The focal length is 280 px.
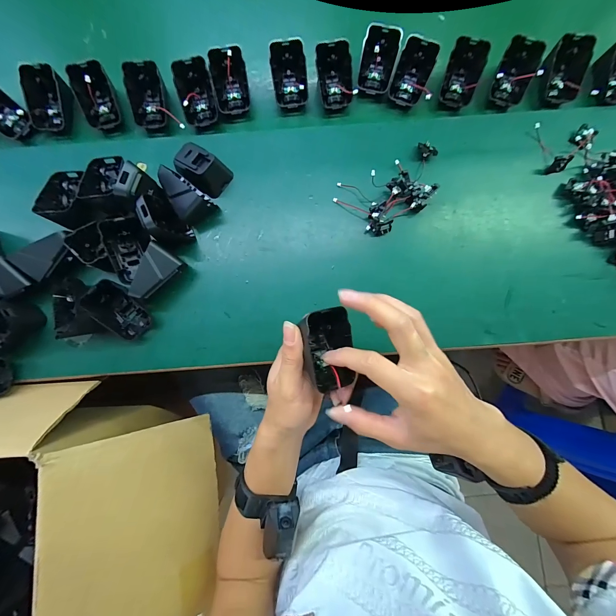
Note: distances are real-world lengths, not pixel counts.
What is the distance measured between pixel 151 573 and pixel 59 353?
277mm

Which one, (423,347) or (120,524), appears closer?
(423,347)

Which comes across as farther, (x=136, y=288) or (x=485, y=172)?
(x=485, y=172)

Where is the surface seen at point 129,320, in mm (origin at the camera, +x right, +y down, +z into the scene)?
(-218, 16, 348)

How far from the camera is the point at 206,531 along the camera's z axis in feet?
1.205

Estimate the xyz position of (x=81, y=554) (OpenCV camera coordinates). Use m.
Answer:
(-0.225, 0.245, 0.283)

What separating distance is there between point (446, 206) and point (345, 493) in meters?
0.386

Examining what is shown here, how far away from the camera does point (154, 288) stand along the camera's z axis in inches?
12.69

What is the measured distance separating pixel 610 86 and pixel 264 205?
49.0cm

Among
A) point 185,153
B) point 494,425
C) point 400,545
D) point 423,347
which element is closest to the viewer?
point 423,347

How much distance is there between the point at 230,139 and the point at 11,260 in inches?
11.43

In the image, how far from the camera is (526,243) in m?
0.360

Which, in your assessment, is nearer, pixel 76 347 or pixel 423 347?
pixel 423 347

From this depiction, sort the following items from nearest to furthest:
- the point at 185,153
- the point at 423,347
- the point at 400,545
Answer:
the point at 423,347 → the point at 400,545 → the point at 185,153

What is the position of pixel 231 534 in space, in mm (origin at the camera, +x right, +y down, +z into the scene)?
(-89, 265, 334)

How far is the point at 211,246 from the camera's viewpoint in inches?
14.09

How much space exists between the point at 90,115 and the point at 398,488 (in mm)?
610

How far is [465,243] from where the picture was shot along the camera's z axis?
0.359 m

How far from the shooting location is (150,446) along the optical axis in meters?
0.347

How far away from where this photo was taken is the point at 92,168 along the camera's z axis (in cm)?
34.7

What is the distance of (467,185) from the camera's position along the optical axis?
1.195ft

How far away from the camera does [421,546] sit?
0.289m

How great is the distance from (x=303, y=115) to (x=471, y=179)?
0.238 metres
